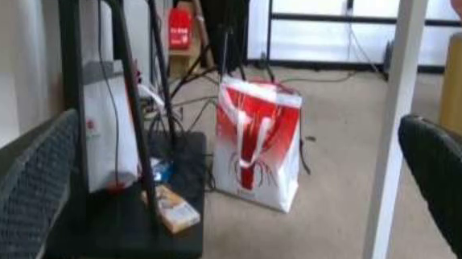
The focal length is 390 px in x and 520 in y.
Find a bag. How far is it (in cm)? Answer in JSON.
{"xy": [257, 155], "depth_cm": 129.9}
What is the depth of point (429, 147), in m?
0.11
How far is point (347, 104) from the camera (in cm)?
229.8
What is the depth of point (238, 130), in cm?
132.1
